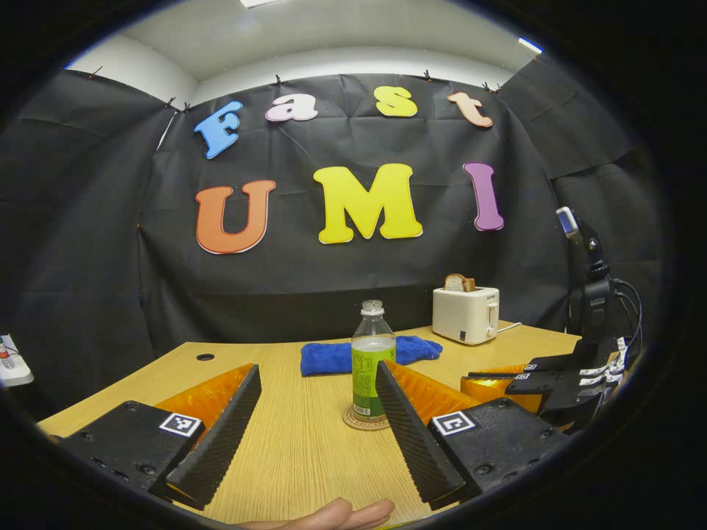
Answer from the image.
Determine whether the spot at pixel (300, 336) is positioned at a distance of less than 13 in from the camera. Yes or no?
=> No
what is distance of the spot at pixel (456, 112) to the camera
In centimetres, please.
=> 73.8 cm
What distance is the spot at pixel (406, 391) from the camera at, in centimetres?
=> 11.0 cm
